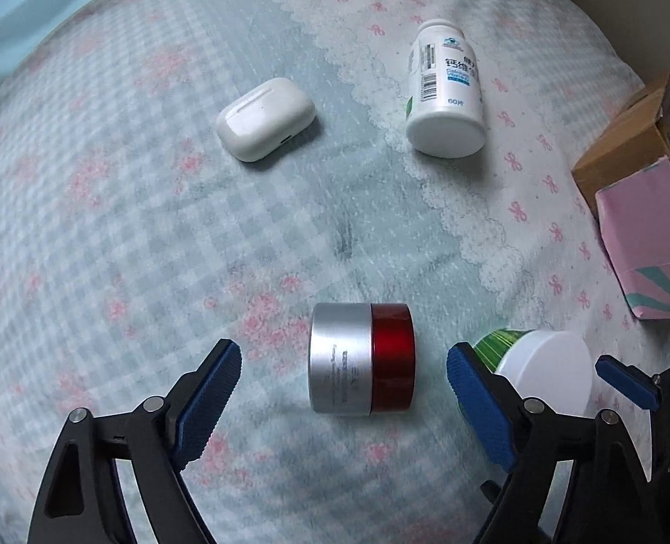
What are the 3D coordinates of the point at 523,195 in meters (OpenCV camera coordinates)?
(0.133, -0.054, 0.176)

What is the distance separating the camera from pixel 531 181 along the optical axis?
0.178 meters

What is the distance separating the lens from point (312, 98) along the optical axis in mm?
173

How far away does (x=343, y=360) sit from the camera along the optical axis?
11.2 centimetres

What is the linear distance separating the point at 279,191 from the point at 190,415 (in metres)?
0.127

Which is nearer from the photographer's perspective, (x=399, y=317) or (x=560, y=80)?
(x=399, y=317)

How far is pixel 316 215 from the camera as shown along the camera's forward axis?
162 millimetres

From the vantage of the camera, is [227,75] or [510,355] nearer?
[510,355]

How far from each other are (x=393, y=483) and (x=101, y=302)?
0.698 feet

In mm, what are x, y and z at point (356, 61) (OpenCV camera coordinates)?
(15, -156, 180)

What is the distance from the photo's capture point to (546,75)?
0.638ft

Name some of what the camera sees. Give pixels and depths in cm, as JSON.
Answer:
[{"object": "white pill bottle", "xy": [444, 98], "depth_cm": 13.4}, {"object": "white earbud case", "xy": [266, 118], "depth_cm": 15.2}, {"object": "small jar", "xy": [362, 359], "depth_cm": 11.2}, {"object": "bed", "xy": [104, 240], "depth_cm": 14.9}]

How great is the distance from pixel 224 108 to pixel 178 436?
0.170 meters

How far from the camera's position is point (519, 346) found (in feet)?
0.398

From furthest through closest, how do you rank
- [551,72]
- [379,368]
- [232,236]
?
1. [551,72]
2. [232,236]
3. [379,368]

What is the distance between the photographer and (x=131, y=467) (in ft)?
0.435

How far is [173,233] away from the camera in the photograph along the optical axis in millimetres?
155

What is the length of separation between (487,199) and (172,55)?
0.881ft
